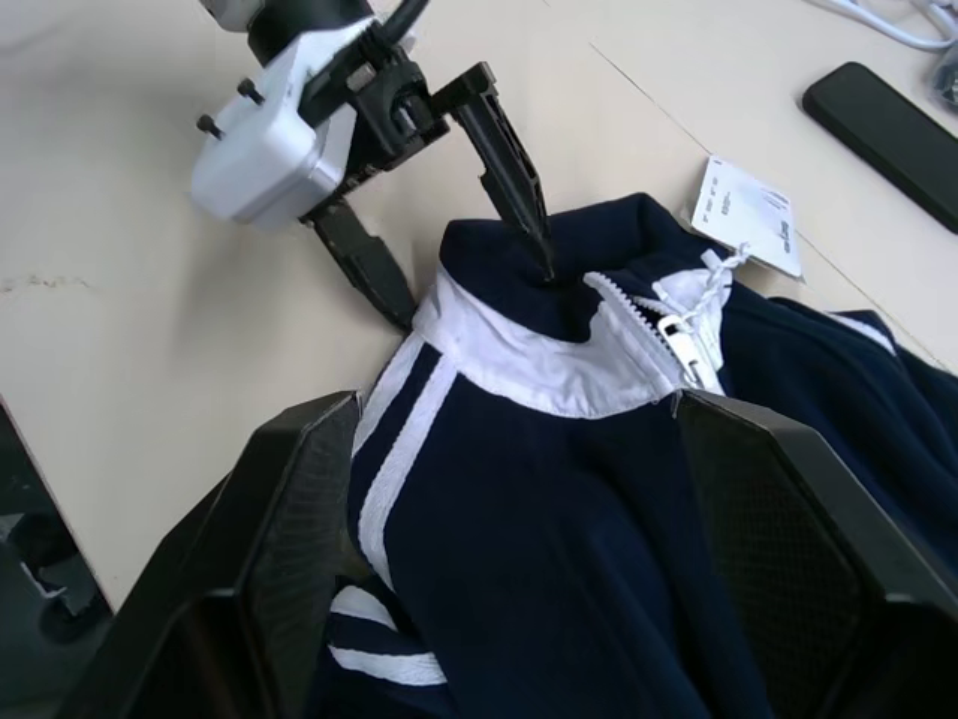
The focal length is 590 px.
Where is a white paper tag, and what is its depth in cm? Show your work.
Location: (740, 210)
Edges: (699, 190), (795, 238)
Size in pixels = sqrt((795 - 699)^2 + (238 - 190)^2) = 107 px
Physical size: about 5.9 cm
Depth = focal length * physical size / size in pixels = 590 * 5.9 / 107 = 32.5 cm
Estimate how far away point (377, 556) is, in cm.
19.1
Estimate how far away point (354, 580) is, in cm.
20.3
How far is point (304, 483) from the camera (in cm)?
7.3
